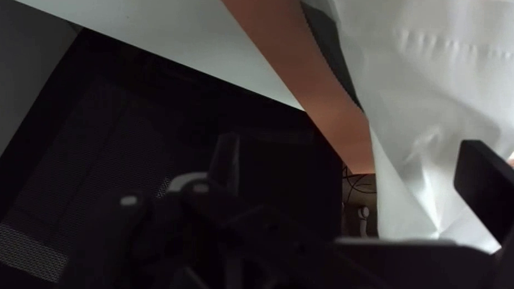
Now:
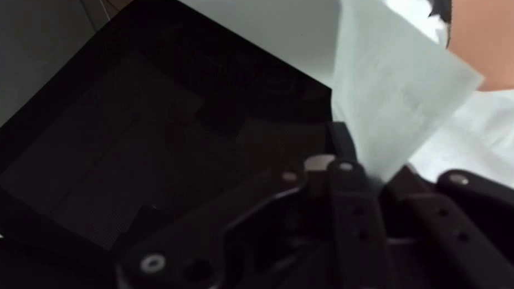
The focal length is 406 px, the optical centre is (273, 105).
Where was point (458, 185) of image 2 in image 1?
on the gripper
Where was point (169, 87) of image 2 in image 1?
[143, 112]
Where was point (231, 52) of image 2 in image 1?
hidden
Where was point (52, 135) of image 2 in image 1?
[31, 191]
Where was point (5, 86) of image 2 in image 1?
out of view
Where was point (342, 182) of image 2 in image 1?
on the gripper
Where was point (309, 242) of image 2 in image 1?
on the gripper
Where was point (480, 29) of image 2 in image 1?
hidden
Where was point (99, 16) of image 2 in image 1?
hidden
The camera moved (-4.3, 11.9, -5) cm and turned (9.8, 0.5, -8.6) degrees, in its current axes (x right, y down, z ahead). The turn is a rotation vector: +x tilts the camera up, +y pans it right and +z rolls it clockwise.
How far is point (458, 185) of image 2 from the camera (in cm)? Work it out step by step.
In image 1: it moves with the camera, so can't triangulate
Estimated depth ≈ 11.8 cm
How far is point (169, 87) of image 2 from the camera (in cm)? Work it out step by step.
In image 1: (143, 112)
Lens distortion: small
With the camera's turn undone = (143, 112) rotated by (-9.8, -0.5, 8.6) degrees = (132, 162)
Shift in y = 162 - 87 = 75 px
Pixels from centre = 162 - 105 = 57 px
Depth = (focal length * move down - pixels from centre * move ahead) / shift = (406 * 11.9 - 57 * (-5)) / 75 = (4831.4 - (-285)) / 75 = 5116.4 / 75 = 68.2 cm
